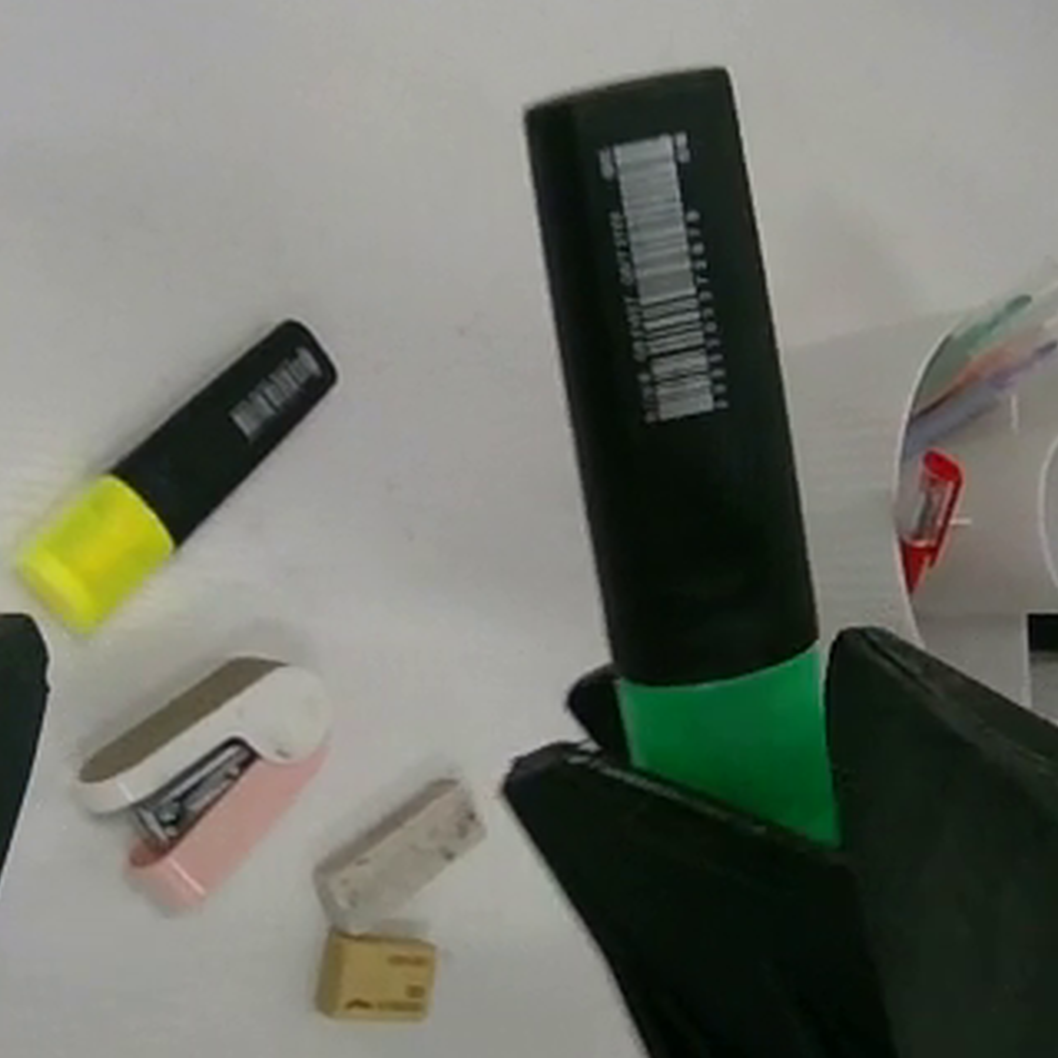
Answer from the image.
Q: When the tan eraser seen at <376, 973> is moved to the yellow-ended highlighter seen at <190, 465>, does it go right or left in the photo?
A: Left.
Q: Which way, left or right, should the yellow-ended highlighter seen at <190, 465> be dragged across the image to reach the grey eraser seen at <399, 847>?
A: Right.
Q: On the screen, which way vertically is the tan eraser seen at <376, 973> from the yellow-ended highlighter seen at <190, 465>? Up or down?
A: Down.
Q: The yellow-ended highlighter seen at <190, 465> is the goal: which vertical direction on screen gets the grey eraser seen at <399, 847> there?
A: Up.
Q: Is the tan eraser seen at <376, 973> too wide for a parallel gripper with a 1cm stroke?
A: Yes.
